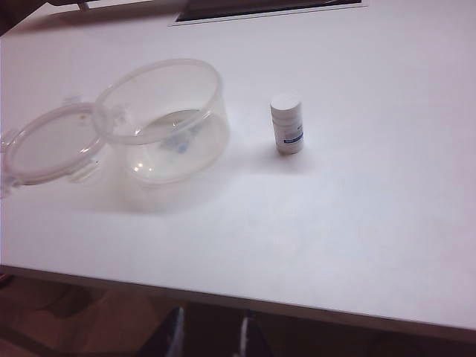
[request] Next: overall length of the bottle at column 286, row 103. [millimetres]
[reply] It's 68 millimetres long.
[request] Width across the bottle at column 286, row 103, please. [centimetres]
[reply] I'd estimate 3.0 centimetres.
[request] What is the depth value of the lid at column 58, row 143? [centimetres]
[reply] Around 49.1 centimetres.
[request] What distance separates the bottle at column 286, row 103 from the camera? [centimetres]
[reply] Somewhere near 34.9 centimetres.
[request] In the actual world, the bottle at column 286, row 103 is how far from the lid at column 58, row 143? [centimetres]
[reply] Straight line: 34.4 centimetres.
